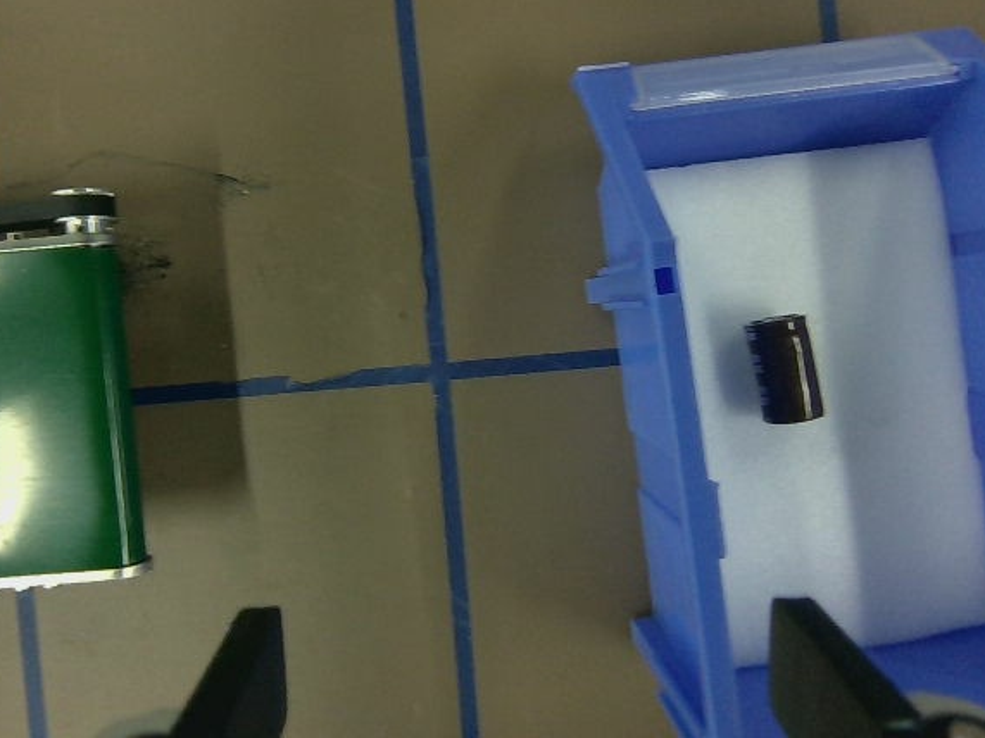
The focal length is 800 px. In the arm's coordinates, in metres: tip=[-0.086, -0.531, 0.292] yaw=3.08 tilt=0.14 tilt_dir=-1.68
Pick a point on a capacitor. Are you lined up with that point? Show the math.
Capacitor: pixel (780, 345)
Going straight down, the gripper lands at: (482, 453)
Offset right in the picture ≈ 0.146 m
Offset up in the picture ≈ 0.057 m
Picture right, in the arm's axes = (cos(yaw), sin(yaw)) = (cos(3.08), sin(3.08)) = (-0.998, 0.062)
Picture up, in the arm's axes = (-sin(yaw), cos(yaw)) = (-0.062, -0.998)
Move = offset right × picture right + offset up × picture up = 0.146 × (-0.998, 0.062) + 0.057 × (-0.062, -0.998) = (-0.149, -0.048) m
New position = tip + move = (-0.086, -0.531) + (-0.149, -0.048) = (-0.235, -0.579) m
Length of the move = √((-0.149)² + (-0.048)²) = 0.157 m
Lined up (within 0.02 m)? 0.157 ≥ 0.02, so no
